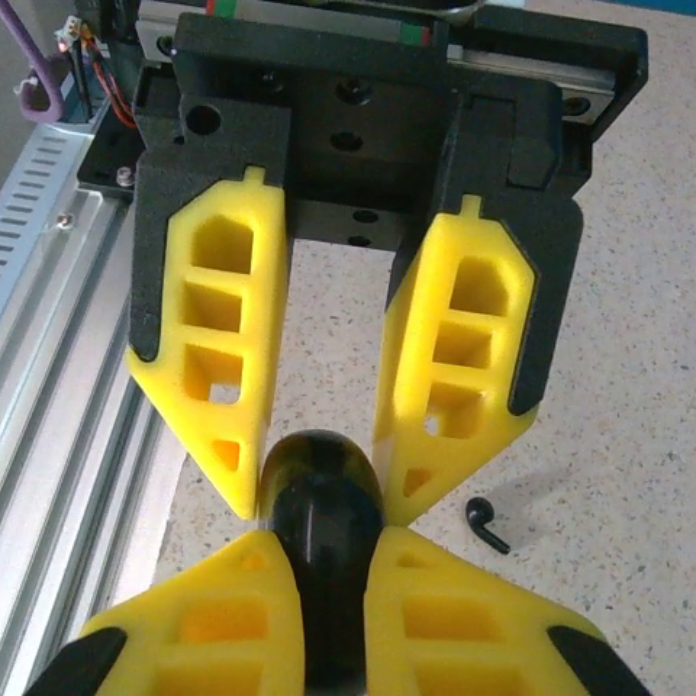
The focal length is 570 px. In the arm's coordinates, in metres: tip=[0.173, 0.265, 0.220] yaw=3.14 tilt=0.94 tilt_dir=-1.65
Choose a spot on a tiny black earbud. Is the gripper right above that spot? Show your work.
Tiny black earbud: pixel (479, 511)
Spot straight below the gripper: (290, 620)
Offset right in the picture: about 0.099 m
Offset up in the picture: about 0.053 m
Picture right, in the arm's axes = (cos(yaw), sin(yaw)) = (cos(3.14), sin(3.14)) = (-1.000, 0.002)
Picture up, in the arm's axes = (-sin(yaw), cos(yaw)) = (-0.002, -1.000)
Move = offset right * picture right + offset up * picture up = 0.099 * (-1.000, 0.002) + 0.053 * (-0.002, -1.000) = (-0.099, -0.053) m
New position = tip + move = (0.173, 0.265) + (-0.099, -0.053) = (0.074, 0.212) m
Length of the move = sqrt((-0.099)^2 + (-0.053)^2) = 0.112 m
Lined up (within 0.02 m)? 0.112 >= 0.02, so no
